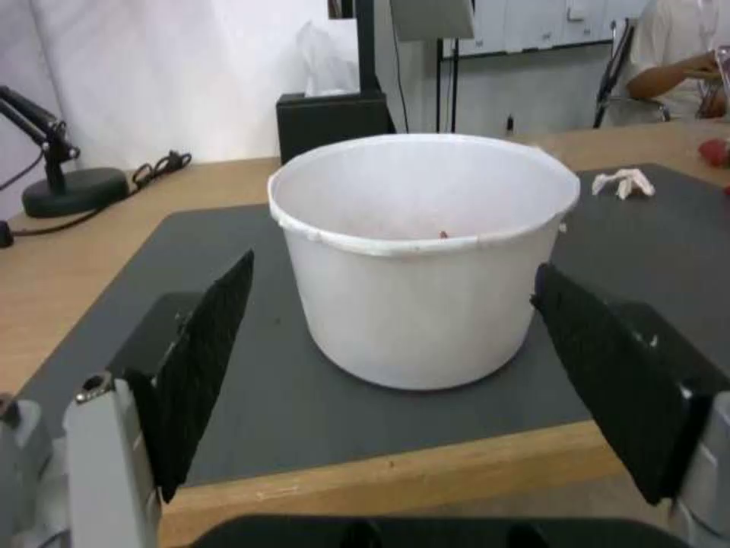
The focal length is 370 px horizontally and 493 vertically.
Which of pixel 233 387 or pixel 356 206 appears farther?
pixel 356 206

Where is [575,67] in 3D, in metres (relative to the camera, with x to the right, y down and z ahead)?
(1.681, -1.244, 2.915)

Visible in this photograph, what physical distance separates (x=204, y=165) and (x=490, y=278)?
697 mm

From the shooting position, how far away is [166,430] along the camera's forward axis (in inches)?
3.13

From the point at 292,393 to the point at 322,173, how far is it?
16.7 centimetres

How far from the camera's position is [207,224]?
49.9 centimetres

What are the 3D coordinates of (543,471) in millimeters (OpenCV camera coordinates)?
(105, 86, 215)

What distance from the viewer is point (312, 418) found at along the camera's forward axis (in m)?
0.240

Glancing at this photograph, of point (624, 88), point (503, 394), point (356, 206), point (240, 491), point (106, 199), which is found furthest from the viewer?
point (624, 88)

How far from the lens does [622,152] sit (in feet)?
2.180

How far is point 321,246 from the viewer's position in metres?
0.217

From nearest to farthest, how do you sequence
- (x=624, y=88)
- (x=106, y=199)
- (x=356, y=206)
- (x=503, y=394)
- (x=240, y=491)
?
(x=240, y=491), (x=503, y=394), (x=356, y=206), (x=106, y=199), (x=624, y=88)

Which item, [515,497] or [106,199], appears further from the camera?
[106,199]

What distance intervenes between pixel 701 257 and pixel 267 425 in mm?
427

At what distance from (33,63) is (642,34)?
227.5 cm

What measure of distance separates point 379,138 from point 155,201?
16.40 inches

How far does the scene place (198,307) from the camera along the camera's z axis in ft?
0.310

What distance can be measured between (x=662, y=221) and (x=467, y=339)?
356 mm

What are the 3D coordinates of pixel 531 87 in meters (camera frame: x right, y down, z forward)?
(1.340, -1.124, 2.930)

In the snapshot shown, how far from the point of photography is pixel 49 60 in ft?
2.314

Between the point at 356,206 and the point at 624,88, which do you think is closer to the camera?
the point at 356,206

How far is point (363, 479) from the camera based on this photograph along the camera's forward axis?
208 mm

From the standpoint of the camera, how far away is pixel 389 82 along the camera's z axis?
275.1 centimetres
